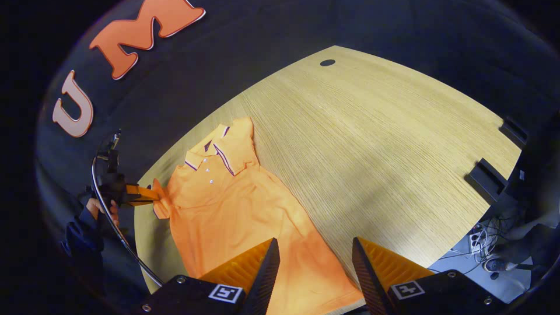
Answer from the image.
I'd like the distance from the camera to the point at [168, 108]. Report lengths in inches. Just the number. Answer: 22.2
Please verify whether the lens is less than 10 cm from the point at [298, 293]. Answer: No
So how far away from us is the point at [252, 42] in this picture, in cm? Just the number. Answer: 49.5
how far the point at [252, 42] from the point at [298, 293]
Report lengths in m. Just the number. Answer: 0.710
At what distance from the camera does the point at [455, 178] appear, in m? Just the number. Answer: 0.176
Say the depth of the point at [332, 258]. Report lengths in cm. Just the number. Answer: 20.3
